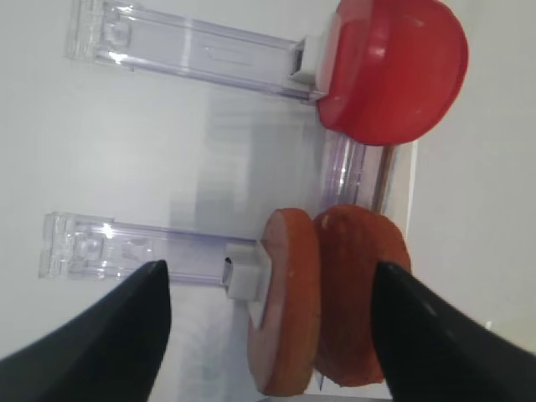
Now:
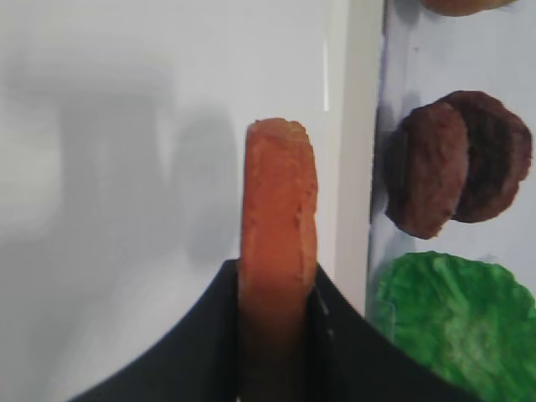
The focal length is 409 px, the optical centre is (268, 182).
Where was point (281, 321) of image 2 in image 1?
moved
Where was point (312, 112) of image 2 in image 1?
out of view
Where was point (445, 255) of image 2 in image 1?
out of view
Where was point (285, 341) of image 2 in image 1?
moved
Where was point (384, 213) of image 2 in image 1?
out of view
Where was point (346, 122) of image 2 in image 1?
out of view
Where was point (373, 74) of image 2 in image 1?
out of view
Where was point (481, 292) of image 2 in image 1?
out of view
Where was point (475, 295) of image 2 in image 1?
out of view
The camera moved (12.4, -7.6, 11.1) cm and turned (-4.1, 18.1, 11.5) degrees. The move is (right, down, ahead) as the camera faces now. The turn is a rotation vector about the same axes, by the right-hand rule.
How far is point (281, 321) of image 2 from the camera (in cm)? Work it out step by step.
In image 1: it moved, so can't triangulate
Estimated depth ~ 9.0 cm
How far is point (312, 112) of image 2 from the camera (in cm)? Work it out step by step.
In image 1: out of view, so can't triangulate
Estimated depth ~ 27.6 cm
